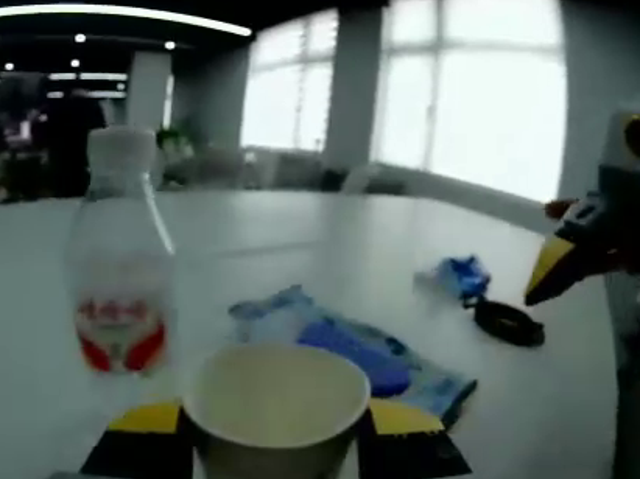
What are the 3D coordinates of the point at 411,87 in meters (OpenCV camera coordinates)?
(0.860, -1.361, 2.682)

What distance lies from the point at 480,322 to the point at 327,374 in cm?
34.1

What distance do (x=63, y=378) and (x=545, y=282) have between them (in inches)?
12.54

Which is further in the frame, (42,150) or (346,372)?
(42,150)

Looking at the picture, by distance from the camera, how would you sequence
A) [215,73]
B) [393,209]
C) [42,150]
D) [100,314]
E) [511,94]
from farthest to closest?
[215,73] > [42,150] > [511,94] > [393,209] > [100,314]

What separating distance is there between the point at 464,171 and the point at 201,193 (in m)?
2.129

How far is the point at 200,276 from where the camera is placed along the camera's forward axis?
16.15 inches

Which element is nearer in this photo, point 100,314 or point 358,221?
point 100,314

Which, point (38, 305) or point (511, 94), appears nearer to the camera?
point (38, 305)

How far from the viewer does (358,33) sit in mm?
2964

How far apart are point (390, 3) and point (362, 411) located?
141.03 inches

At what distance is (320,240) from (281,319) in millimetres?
373

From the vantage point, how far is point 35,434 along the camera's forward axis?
11.8 cm

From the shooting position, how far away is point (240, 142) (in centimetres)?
471.1

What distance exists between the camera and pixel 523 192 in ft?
6.886

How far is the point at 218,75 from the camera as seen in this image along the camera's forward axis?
5.019 meters

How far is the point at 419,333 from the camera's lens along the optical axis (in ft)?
1.146

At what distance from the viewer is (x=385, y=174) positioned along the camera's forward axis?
300.1 cm

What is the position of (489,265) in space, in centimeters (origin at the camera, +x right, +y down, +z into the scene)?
(40.4, 5.3, 70.7)

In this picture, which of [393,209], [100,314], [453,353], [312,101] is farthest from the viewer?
[312,101]

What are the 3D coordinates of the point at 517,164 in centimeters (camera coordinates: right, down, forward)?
(149.4, -57.8, 211.0)

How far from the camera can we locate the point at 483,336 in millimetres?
360

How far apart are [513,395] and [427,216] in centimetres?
109.9
